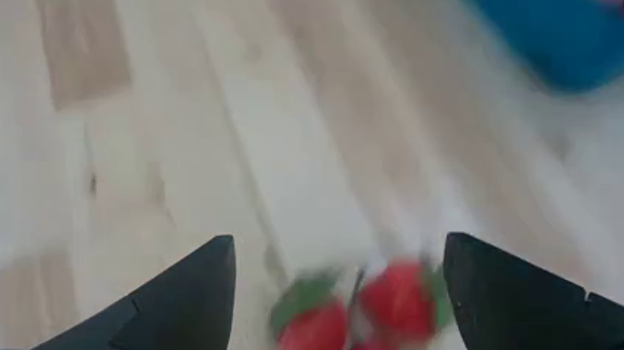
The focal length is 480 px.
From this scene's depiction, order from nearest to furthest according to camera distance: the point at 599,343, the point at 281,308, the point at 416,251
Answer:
the point at 599,343 < the point at 281,308 < the point at 416,251

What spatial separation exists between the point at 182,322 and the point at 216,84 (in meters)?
0.205

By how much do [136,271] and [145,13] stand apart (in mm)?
155

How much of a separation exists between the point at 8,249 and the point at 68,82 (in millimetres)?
97

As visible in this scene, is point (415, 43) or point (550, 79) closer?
point (550, 79)

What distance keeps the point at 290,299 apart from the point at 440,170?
98mm

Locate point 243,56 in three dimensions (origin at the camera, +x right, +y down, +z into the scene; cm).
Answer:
(-3.8, -6.7, 26.4)

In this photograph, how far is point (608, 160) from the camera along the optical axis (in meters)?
0.233

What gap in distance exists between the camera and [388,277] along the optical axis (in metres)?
0.192

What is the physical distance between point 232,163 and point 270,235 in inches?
1.69

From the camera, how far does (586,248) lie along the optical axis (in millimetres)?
217

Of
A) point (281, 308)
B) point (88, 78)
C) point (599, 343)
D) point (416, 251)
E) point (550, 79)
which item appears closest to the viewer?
point (599, 343)

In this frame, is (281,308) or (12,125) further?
(12,125)

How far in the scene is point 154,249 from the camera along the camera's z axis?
0.223 meters

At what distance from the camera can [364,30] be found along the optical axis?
26.8 cm

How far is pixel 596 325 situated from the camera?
0.065 metres

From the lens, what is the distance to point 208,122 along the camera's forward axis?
249 millimetres

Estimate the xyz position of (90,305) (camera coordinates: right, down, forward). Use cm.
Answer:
(-10.2, 6.0, 21.4)

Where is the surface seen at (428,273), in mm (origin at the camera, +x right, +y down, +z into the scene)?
(47, 39, 193)

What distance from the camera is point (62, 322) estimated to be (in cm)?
21.1

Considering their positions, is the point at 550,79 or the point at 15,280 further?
the point at 550,79

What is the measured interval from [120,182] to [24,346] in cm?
8.5

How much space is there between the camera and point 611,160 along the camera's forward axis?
0.233 metres
